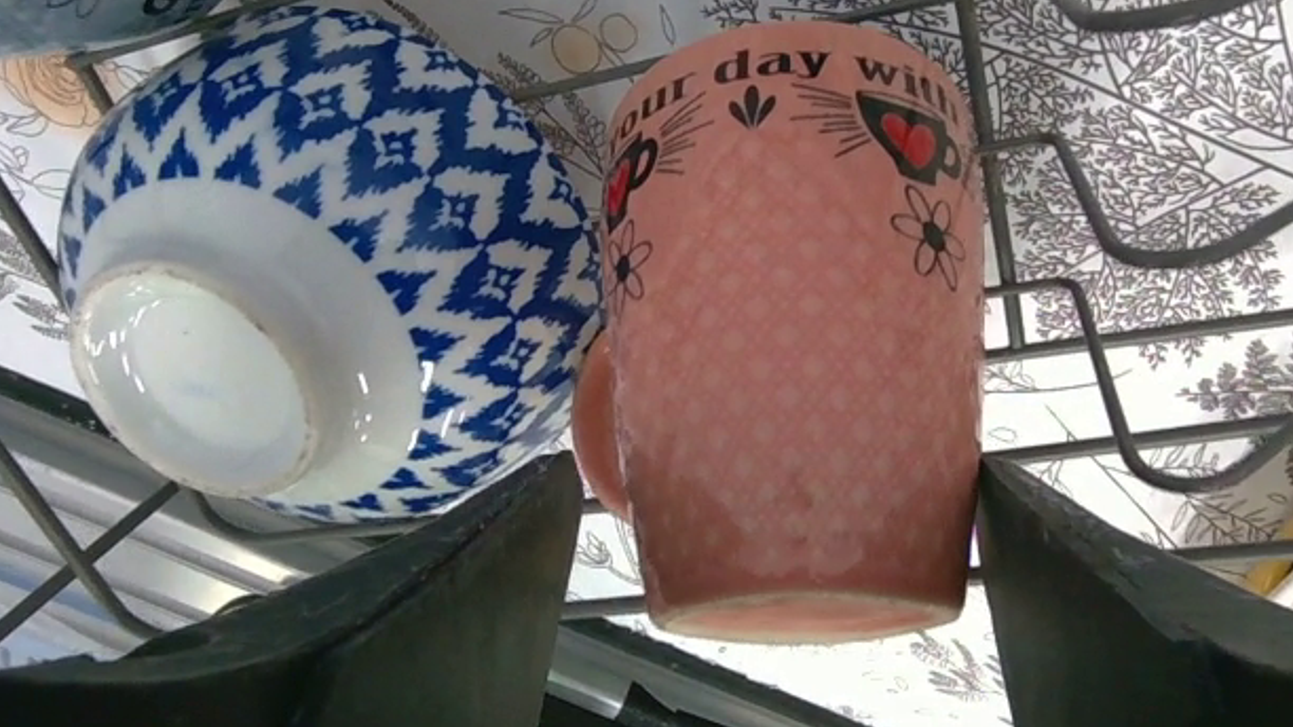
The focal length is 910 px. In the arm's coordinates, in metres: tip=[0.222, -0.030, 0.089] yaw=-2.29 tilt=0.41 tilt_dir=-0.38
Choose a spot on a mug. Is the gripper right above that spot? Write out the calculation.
Mug: at (780, 392)
Where the gripper would land: (768, 474)
Offset right in the picture: about 0.005 m
Offset up in the picture: about 0.025 m
Picture right, in the arm's axes = (cos(yaw), sin(yaw)) = (cos(-2.29), sin(-2.29)) = (-0.659, -0.752)
Picture up, in the arm's axes = (-sin(yaw), cos(yaw)) = (0.752, -0.659)
Move = offset right * picture right + offset up * picture up = 0.005 * (-0.659, -0.752) + 0.025 * (0.752, -0.659) = (0.016, -0.020) m
Target = tip + move = (0.222, -0.030) + (0.016, -0.020) = (0.238, -0.050) m
Distance to move = sqrt(0.016^2 + (-0.020)^2) = 0.026 m
Lined up (within 0.02 m)? 0.026 >= 0.02, so no
